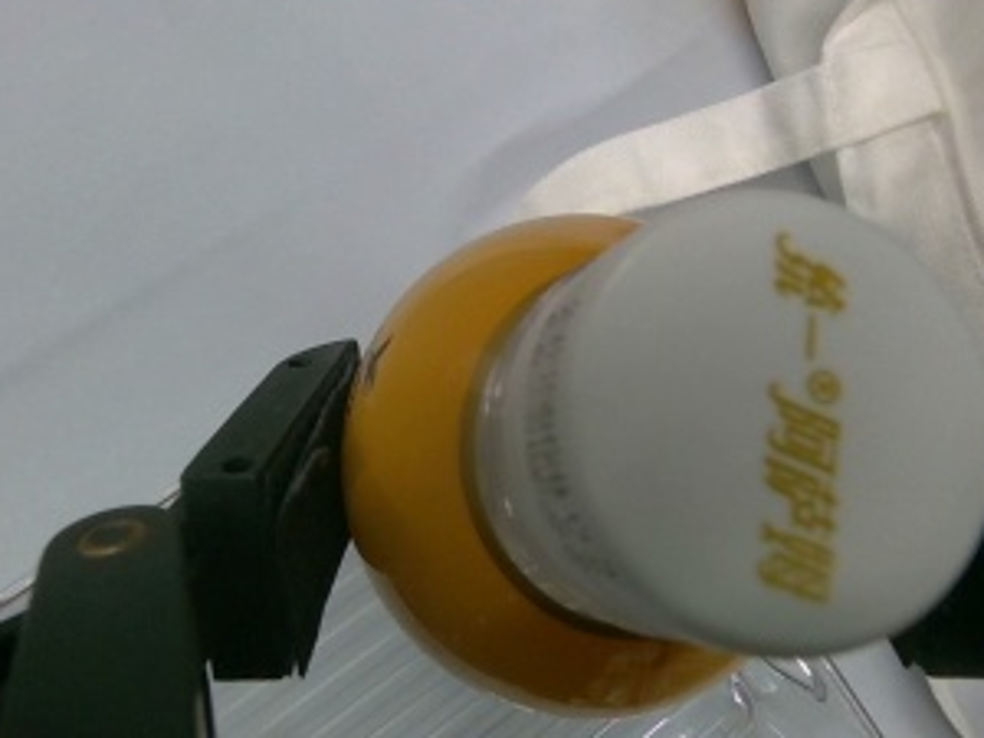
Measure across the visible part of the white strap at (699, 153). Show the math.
Actual size ≈ 11.4 cm
Opposite edges: (533, 215), (924, 71)
Size in the image = √((924 − 533)² + (215 − 71)²) = 417 px
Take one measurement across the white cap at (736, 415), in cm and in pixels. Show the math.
Actual size ≈ 3.1 cm
Opposite edges: (736, 191), (736, 647)
Size in the image = 647 − 191 = 456 px
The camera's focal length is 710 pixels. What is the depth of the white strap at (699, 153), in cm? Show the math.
Distance = focal length × actual size ÷ size in the image = 710 × 11.4 ÷ 417 = 19.4 cm
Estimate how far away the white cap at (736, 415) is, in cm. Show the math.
Distance = focal length × actual size ÷ size in the image = 710 × 3.1 ÷ 456 = 4.8 cm
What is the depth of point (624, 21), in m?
0.245
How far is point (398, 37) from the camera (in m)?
0.232
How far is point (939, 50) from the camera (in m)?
0.193
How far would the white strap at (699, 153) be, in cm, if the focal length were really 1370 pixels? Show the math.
Distance = focal length × actual size ÷ size in the image = 1370 × 11.4 ÷ 417 = 37.5 cm
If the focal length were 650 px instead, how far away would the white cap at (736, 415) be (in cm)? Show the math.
Distance = focal length × actual size ÷ size in the image = 650 × 3.1 ÷ 456 = 4.4 cm
